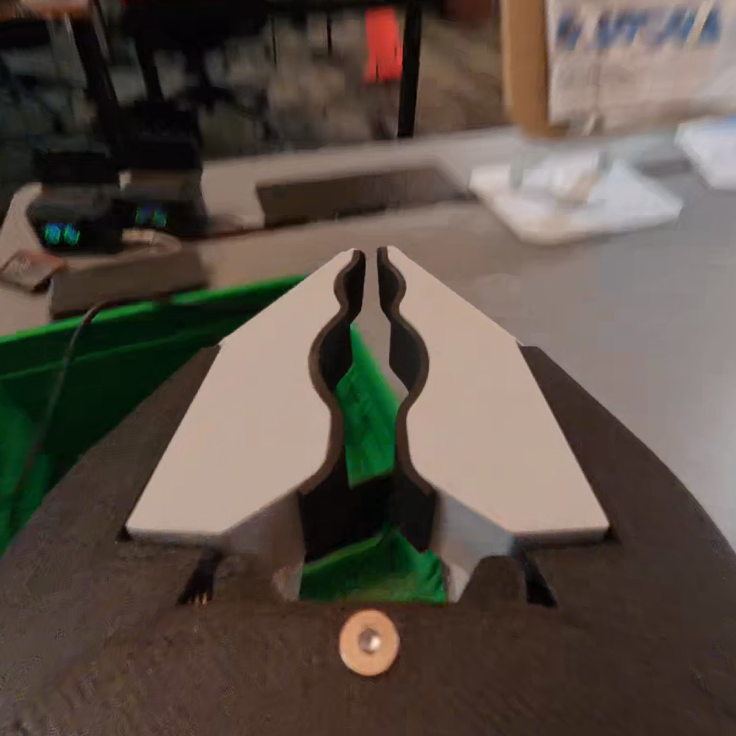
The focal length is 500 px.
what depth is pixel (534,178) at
61.5 centimeters
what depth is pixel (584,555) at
6.5 centimeters
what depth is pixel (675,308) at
46.5 centimeters
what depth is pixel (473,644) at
5.4 centimeters
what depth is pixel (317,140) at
226.6 centimeters
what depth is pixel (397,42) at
276.9 centimeters
